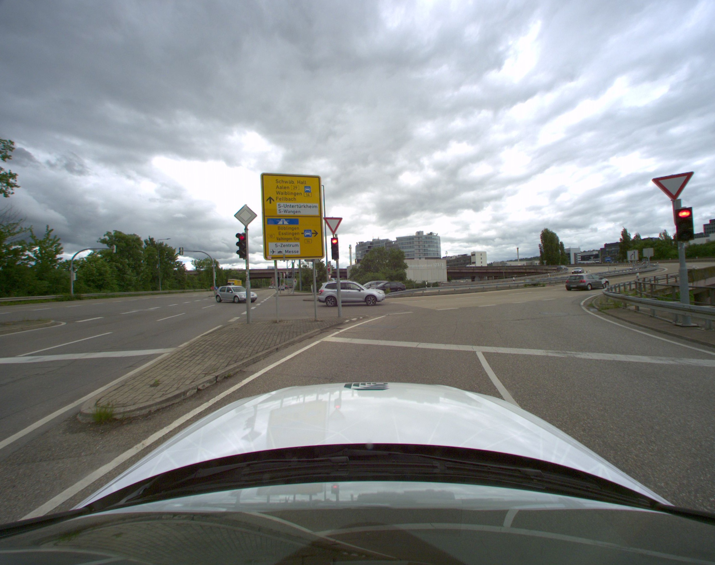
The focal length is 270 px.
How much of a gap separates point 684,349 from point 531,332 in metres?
2.78

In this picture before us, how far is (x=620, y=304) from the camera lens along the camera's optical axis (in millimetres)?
12174

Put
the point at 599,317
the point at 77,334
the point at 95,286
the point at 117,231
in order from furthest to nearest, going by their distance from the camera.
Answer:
the point at 117,231, the point at 95,286, the point at 599,317, the point at 77,334

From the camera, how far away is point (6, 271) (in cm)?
2489

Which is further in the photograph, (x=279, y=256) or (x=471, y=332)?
(x=279, y=256)

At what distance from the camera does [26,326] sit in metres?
9.79

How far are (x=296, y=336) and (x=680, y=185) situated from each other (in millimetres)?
11650

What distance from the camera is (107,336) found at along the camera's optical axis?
8178mm

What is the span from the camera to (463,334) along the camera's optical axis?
7.37 meters

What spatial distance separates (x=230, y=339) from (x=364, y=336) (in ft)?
11.2

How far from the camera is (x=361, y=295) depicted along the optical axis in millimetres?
17523

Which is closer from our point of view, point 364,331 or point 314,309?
point 364,331

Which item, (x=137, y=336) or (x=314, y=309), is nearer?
(x=137, y=336)

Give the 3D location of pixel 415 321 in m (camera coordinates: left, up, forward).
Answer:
(-1.96, -1.50, 9.99)

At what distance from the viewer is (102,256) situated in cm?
3989

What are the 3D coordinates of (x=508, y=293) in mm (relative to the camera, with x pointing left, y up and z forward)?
(-13344, -1143, 24421)

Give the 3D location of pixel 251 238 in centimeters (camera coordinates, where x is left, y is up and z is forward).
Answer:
(406, 154, 982)

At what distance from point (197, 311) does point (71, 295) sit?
27126 mm

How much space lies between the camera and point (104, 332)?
9.01 metres

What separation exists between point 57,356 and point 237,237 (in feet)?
17.8

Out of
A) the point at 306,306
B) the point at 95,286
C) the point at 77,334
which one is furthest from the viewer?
the point at 95,286

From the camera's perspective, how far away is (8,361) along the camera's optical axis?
18.0 ft

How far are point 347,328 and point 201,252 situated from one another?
3530 centimetres
